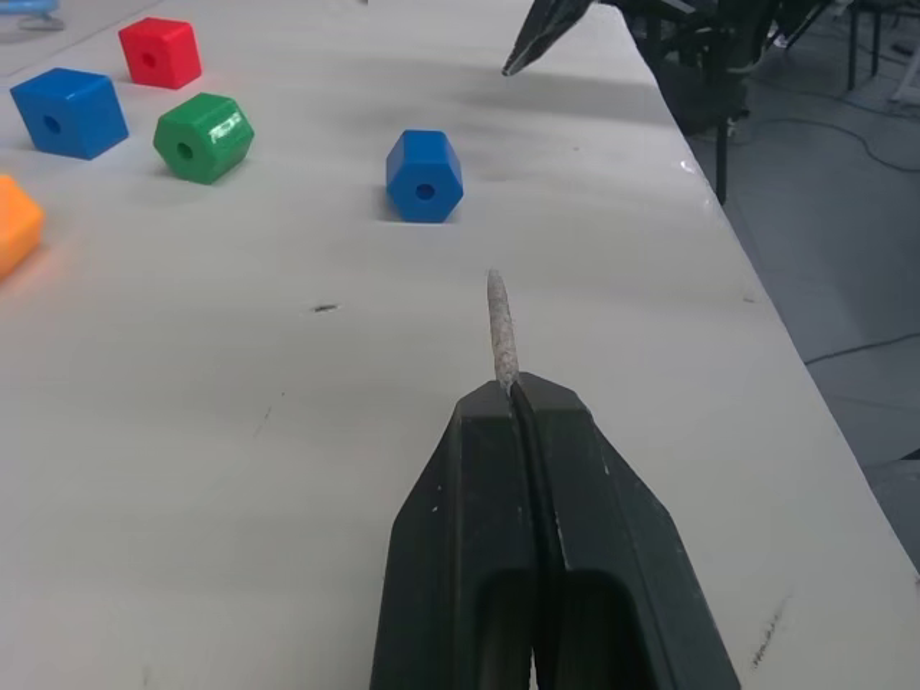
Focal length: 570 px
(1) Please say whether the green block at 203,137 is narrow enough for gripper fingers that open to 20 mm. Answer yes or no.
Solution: no
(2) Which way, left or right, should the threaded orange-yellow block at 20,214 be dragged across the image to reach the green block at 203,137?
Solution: right
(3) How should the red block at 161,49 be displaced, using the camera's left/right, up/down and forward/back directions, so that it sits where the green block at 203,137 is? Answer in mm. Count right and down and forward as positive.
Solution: (59, 77, -78)
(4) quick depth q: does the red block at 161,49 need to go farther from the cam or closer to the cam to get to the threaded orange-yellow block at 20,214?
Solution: closer
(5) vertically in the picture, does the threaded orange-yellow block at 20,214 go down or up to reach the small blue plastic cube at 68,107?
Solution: up
